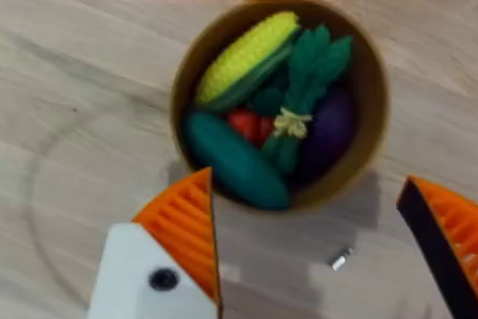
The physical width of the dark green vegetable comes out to 3.6 centimetres.
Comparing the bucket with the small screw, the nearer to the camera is the bucket.
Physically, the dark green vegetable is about 9.5 centimetres in length.
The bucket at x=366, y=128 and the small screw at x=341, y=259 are 13.1 centimetres apart.
